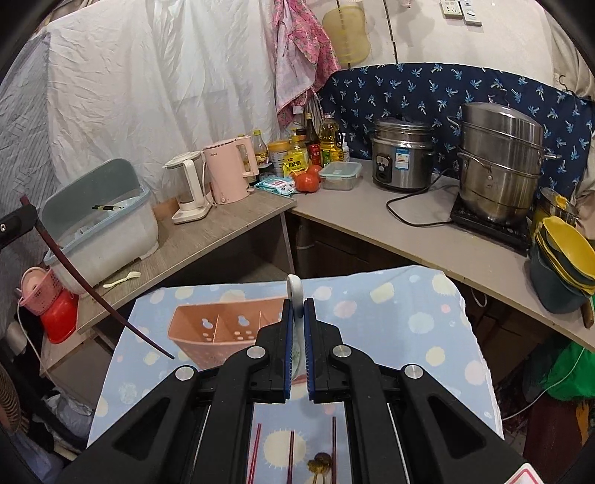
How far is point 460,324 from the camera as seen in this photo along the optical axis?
32.4 cm

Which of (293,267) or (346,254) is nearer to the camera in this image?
(346,254)

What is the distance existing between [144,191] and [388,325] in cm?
74.1

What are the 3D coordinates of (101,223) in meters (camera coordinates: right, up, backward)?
(-0.516, 0.071, -0.435)

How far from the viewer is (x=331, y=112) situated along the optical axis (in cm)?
112.9

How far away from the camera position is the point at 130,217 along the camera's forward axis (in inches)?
19.64

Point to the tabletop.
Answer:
(427, 328)

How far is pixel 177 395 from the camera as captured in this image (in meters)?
0.047

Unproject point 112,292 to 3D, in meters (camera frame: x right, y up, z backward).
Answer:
(-0.516, -0.117, -0.477)

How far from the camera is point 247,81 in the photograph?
83.1cm

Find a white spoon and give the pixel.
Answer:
[294,293]

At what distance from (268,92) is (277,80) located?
0.296 feet

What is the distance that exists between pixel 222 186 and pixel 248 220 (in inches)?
8.49

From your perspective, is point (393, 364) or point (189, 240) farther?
point (189, 240)

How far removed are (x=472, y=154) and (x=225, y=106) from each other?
3.113 ft

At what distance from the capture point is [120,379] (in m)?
0.321

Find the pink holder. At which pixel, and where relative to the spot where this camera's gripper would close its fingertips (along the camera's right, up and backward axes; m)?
[222,331], offset (-0.112, -0.081, -0.181)

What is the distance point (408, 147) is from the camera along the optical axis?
0.659 m

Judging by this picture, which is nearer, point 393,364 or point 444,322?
point 393,364

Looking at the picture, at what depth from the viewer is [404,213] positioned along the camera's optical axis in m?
0.657
